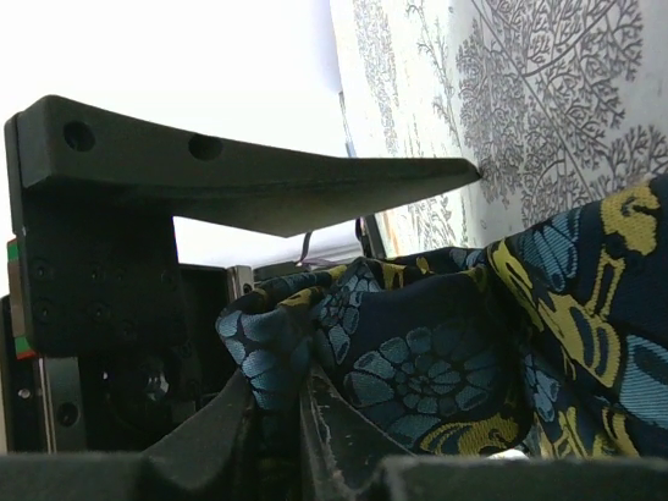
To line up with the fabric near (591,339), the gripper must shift right.
